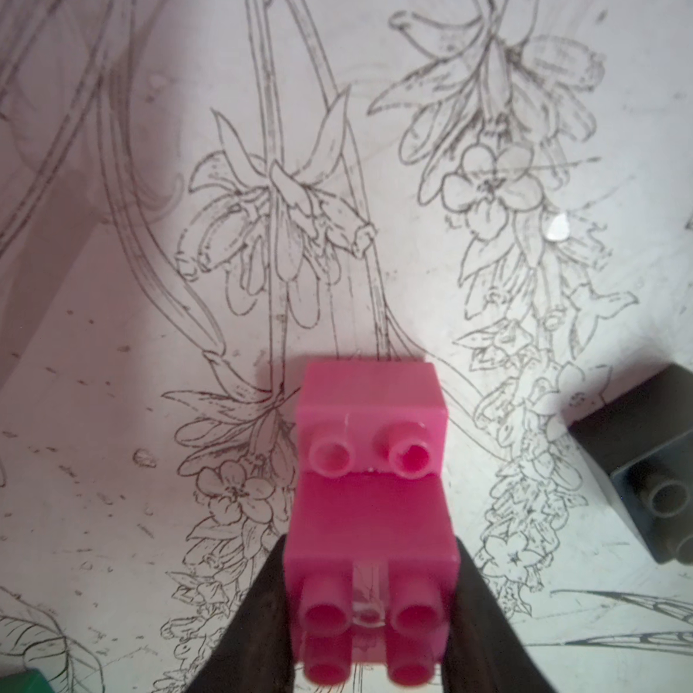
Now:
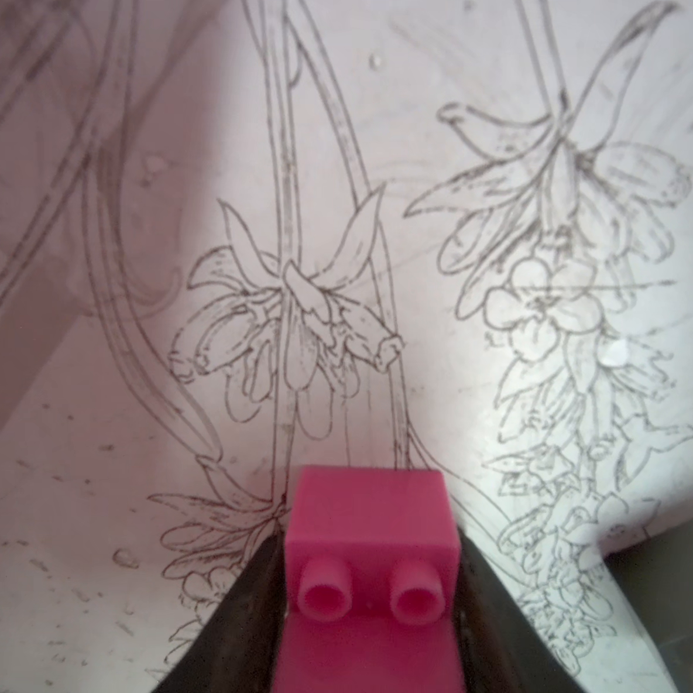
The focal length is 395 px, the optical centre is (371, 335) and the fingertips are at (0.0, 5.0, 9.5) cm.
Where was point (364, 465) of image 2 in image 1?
[351, 350]
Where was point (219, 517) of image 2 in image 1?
[226, 410]
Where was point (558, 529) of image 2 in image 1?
[525, 401]
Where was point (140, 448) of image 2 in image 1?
[154, 347]
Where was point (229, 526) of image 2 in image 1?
[235, 419]
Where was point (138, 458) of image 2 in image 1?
[152, 357]
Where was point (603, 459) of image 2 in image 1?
[558, 329]
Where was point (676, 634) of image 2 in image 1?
[625, 462]
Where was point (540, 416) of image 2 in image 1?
[499, 291]
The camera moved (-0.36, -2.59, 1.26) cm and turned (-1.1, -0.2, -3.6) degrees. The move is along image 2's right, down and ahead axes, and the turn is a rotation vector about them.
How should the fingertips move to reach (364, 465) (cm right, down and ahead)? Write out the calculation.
In image 1: (351, 350)
Lens distortion: small
Without the rotation = (351, 350) rotated by (1.1, 0.2, 3.6) degrees = (352, 341)
Shift in y = 341 − 465 = -124 px
Pixels from centre = 341 − 335 = 6 px
Depth = (focal length × move down − pixels from centre × move ahead) ÷ shift = (395 × (-2.59) − 6 × 1.26) ÷ (-124) = (-1023.05 − 7.56) ÷ (-124) = -1030.61 ÷ (-124) = 8.3 cm
Right of the camera = (x − centre x) × depth ÷ focal length = (364 − 371) × 8.3 ÷ 395 = -0.1 cm
Down from the camera = (y − centre y) × depth ÷ focal length = (465 − 335) × 8.3 ÷ 395 = 2.7 cm
Offset = (right, down, depth) − fingertips = (-0.1, 2.7, 8.3) − (0.0, 5.0, 9.5) = (-0.1, -2.3, -1.2) cm
Is that point where the fingertips would close? no
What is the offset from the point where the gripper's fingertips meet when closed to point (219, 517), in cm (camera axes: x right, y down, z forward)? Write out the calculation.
In image 1: (226, 410)
Lens distortion: small
Without the rotation = (226, 410) rotated by (1.1, 0.2, 3.6) degrees = (224, 393)
Shift in y = 393 − 517 = -124 px
Pixels from centre = 393 − 335 = 58 px
Depth = (focal length × move down − pixels from centre × move ahead) ÷ shift = (395 × (-2.59) − 58 × 1.26) ÷ (-124) = (-1023.05 − 73.08) ÷ (-124) = -1096.13 ÷ (-124) = 8.8 cm
Right of the camera ≈ -3.4 cm
Down from the camera ≈ 3.8 cm
Offset = (right, down, depth) − fingertips = (-3.4, 3.8, 8.8) − (0.0, 5.0, 9.5) = (-3.4, -1.2, -0.7) cm
Is that point where the fingertips would close? maybe
